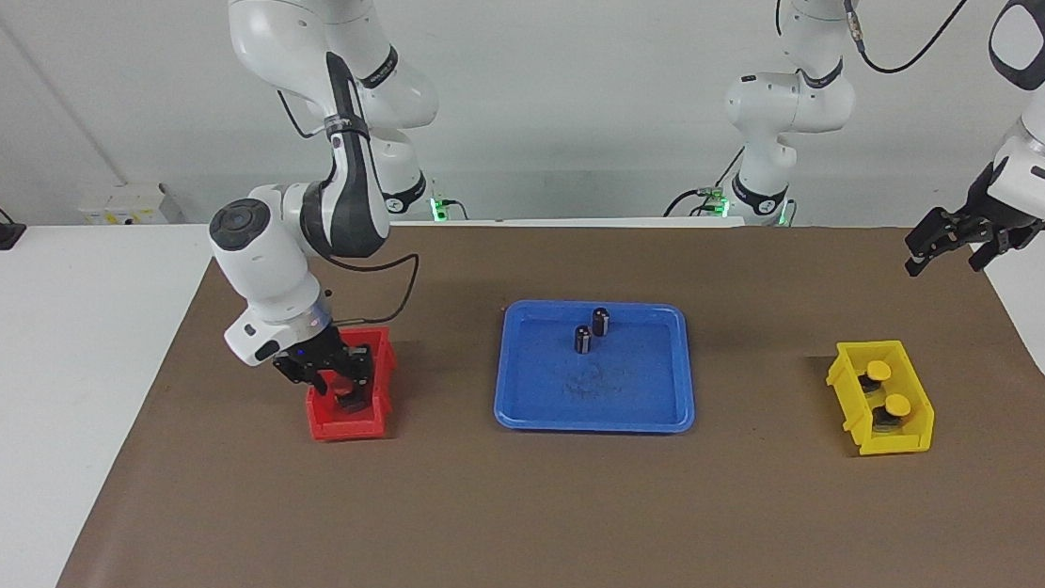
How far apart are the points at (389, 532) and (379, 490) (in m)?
0.071
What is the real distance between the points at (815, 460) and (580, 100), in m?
1.234
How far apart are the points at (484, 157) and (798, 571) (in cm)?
149.0
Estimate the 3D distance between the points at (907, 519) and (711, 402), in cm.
34.0
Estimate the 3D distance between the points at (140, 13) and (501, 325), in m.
1.289
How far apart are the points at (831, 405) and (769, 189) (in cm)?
52.8
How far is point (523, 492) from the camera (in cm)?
90.2
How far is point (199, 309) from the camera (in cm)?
109.5
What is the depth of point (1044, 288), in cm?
117.5
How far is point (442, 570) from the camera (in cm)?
83.5
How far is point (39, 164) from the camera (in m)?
1.771
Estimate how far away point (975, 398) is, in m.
1.015
